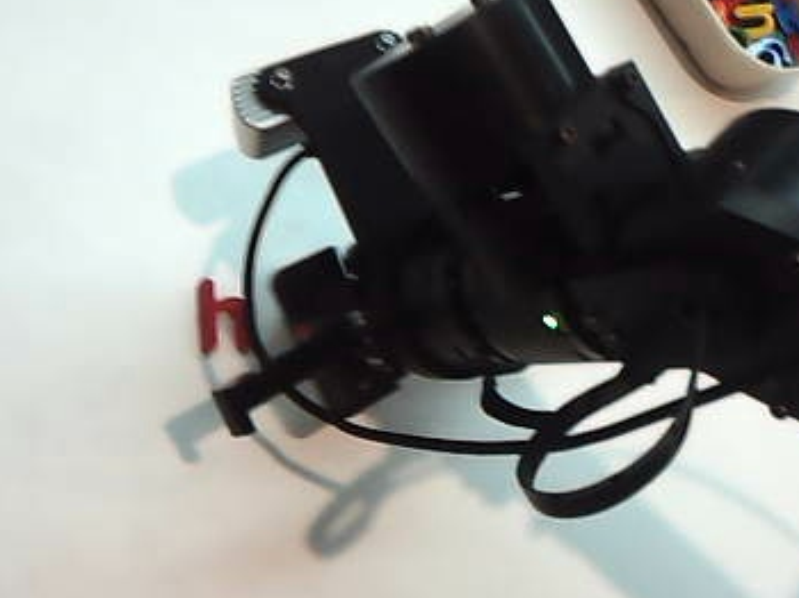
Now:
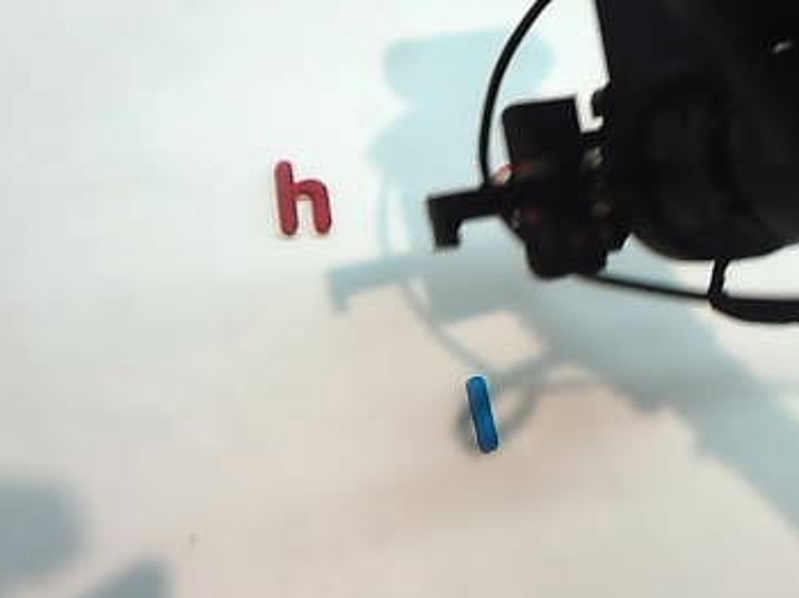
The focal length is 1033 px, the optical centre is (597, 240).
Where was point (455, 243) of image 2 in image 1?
moved
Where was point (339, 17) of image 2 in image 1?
hidden
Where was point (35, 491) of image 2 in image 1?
out of view
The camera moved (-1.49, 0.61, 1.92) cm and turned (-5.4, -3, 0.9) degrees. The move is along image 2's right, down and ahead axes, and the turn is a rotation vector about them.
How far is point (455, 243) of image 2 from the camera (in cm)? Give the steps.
Same point in image 1: it moved, so can't triangulate
Estimated depth ≈ 31.6 cm
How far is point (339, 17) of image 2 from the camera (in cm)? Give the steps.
Same point in image 1: hidden, so can't triangulate
Estimated depth ≈ 47.9 cm
